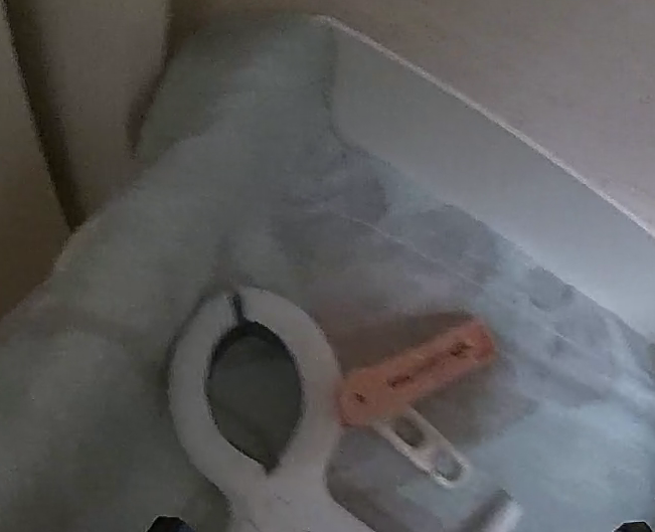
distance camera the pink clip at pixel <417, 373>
~0.155 m.
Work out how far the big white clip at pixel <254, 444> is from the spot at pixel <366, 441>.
~0.028 m.
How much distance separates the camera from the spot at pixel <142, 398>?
~0.137 m.
